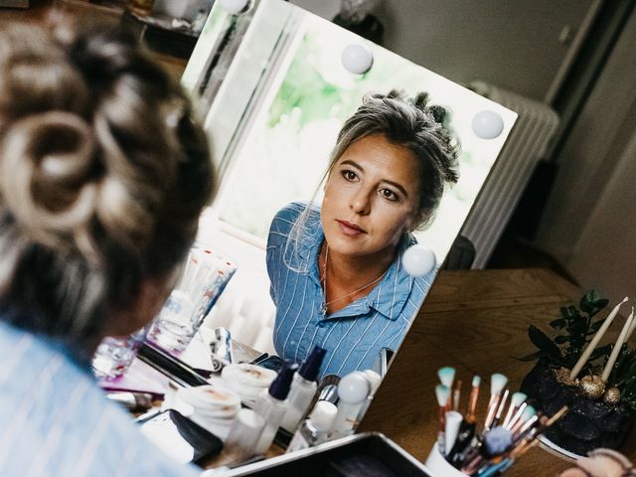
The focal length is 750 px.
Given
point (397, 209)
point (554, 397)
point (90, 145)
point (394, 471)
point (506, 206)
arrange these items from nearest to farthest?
point (90, 145), point (394, 471), point (397, 209), point (554, 397), point (506, 206)

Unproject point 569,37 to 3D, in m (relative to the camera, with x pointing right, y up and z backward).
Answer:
(1.38, 1.10, -4.12)

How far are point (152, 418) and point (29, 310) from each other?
0.35 meters

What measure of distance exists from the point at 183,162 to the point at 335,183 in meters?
0.41

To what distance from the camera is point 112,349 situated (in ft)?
3.09

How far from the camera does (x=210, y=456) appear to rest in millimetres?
870

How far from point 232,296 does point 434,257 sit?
0.29 meters

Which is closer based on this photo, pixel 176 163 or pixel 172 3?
pixel 176 163

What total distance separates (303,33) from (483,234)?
3189 millimetres

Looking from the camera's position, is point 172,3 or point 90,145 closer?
point 90,145

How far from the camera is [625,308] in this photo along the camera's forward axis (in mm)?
3201

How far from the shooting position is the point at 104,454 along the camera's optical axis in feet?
1.86

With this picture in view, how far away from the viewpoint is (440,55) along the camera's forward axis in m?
3.33

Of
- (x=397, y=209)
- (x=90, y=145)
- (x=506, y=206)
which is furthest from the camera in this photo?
(x=506, y=206)

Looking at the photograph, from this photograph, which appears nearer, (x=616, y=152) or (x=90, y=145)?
(x=90, y=145)

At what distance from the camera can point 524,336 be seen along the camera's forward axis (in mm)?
1715

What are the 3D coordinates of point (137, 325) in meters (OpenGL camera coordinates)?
(-0.16, -0.08, -0.68)

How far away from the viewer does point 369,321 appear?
3.41 feet

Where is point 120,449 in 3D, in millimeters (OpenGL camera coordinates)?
(-152, -163, -580)

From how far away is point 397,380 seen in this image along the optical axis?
49.5 inches

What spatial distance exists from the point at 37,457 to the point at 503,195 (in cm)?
376

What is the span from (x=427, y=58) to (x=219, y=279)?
96.4 inches

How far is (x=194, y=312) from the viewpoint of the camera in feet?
3.40
